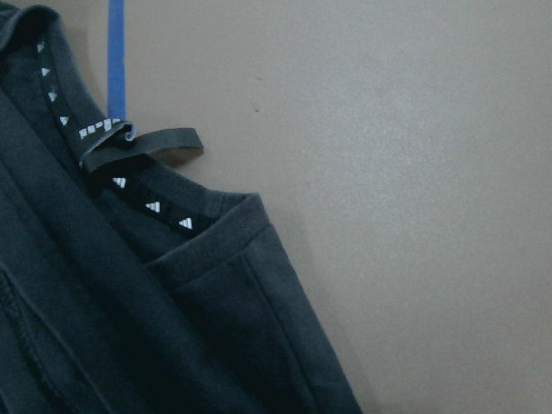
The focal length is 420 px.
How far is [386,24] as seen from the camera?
0.775 feet

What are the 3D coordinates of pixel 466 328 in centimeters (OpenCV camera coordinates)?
(7.3, 4.6, 16.1)

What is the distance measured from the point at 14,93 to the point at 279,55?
0.147 meters

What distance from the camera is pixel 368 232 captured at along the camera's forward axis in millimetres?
181

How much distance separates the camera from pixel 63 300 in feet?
0.543

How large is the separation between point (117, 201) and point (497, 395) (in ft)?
0.569

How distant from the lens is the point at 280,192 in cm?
19.4

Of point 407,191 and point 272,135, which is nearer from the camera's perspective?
point 407,191

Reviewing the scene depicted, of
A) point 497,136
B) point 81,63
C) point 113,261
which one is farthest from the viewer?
point 81,63

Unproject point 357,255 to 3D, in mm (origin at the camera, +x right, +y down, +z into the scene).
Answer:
(34, 20, 177)

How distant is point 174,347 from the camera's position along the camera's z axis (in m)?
0.160

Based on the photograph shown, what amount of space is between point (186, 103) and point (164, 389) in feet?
0.463

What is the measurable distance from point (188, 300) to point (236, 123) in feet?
0.306

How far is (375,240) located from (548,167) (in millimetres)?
86

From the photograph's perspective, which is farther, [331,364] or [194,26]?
[194,26]

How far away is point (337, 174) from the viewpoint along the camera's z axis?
195 millimetres

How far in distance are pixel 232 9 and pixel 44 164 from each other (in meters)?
0.141

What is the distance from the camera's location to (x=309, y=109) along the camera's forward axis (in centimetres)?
21.4

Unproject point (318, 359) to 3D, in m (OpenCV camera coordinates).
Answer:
(0.016, 0.057, 0.157)

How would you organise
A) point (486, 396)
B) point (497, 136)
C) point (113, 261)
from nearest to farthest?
1. point (486, 396)
2. point (113, 261)
3. point (497, 136)

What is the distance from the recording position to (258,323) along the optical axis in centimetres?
16.4

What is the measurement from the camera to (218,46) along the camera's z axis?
0.240m
